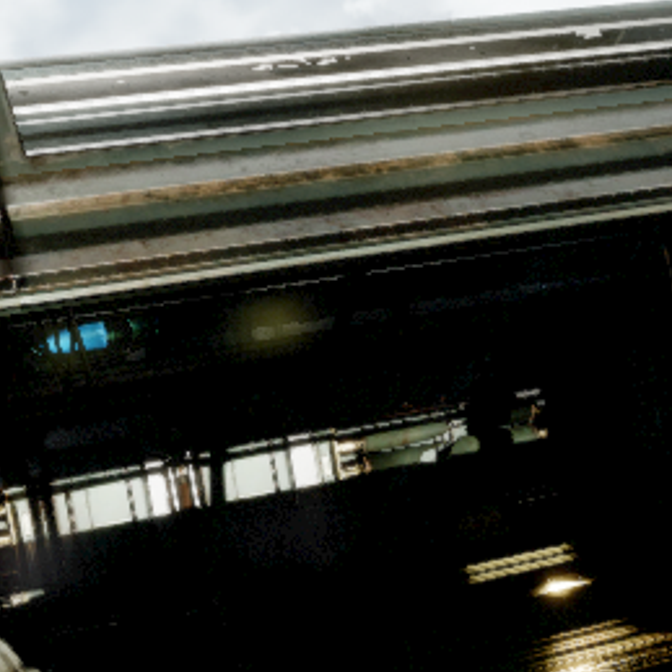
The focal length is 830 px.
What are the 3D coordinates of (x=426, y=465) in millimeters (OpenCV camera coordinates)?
(1086, 1668, 10808)

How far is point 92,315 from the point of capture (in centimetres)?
770

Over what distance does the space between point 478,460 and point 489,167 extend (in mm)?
9507

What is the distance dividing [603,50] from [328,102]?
44.8 inches

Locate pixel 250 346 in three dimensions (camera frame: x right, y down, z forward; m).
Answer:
(-0.94, 0.12, 8.85)

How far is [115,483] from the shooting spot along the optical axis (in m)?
9.38

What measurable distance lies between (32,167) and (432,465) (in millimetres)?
9261

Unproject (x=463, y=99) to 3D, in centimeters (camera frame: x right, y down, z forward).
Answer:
(51, -101, 394)

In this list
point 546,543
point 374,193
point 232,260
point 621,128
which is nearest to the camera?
point 232,260

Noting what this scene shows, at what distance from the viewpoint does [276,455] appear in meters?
10.2

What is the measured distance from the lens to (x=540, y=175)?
224 centimetres

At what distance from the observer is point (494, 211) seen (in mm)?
2066

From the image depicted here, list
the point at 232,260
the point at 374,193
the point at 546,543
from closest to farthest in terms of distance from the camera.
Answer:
1. the point at 232,260
2. the point at 374,193
3. the point at 546,543

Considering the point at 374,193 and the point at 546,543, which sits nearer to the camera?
the point at 374,193

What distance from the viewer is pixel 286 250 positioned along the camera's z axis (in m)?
1.83

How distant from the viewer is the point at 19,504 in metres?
8.90

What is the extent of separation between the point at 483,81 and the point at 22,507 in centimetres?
725

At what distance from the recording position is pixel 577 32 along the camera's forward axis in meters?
5.79

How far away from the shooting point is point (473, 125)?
2430 mm

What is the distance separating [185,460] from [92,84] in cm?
592

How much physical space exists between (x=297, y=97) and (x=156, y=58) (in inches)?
33.7
